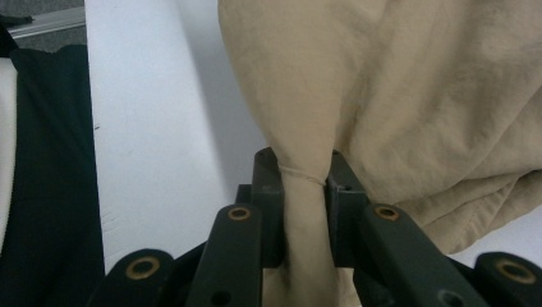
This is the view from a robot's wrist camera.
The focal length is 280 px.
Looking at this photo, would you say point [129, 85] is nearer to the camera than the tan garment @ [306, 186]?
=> No
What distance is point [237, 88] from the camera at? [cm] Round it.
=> 16 cm
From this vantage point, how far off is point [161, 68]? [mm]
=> 162 mm
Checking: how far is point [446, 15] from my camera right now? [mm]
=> 113 mm
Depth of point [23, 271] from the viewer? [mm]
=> 182 mm
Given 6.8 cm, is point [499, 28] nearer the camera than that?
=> No
